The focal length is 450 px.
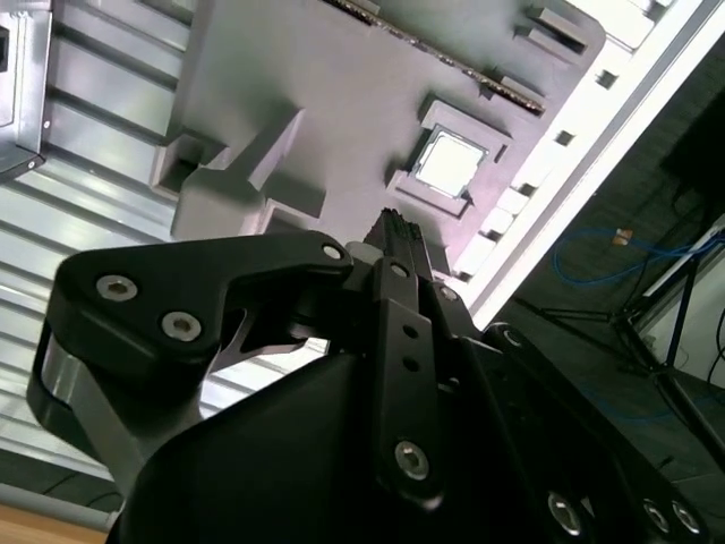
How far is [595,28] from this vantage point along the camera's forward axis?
0.813 ft

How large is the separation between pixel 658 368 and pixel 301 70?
113.9 cm

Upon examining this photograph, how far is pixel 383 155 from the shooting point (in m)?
0.291

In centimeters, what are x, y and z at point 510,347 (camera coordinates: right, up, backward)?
(3.8, -2.0, -11.4)

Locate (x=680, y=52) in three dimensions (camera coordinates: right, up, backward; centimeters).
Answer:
(18.6, 12.7, -25.9)

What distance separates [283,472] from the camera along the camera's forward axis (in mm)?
62

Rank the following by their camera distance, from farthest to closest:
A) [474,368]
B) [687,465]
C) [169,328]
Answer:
1. [687,465]
2. [474,368]
3. [169,328]

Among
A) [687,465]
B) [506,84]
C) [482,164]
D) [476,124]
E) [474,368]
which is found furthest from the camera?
[687,465]

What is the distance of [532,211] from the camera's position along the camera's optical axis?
0.315 meters

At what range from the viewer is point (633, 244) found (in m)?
1.257

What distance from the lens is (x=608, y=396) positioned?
1.571m

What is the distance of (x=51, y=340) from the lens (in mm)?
75

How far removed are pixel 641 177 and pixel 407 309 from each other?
51.15 inches

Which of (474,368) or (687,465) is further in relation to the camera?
(687,465)

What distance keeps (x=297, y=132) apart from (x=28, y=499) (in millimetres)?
959

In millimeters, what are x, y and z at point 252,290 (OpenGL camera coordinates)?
(-24, -5, -97)

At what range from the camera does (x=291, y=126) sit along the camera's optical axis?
26.8 cm

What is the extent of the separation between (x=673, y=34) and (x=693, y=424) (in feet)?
3.282

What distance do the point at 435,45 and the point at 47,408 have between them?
0.254 meters

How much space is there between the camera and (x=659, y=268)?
50.01 inches

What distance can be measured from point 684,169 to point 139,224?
4.249 feet

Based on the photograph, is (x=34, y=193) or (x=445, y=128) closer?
(x=445, y=128)

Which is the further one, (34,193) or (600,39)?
(34,193)
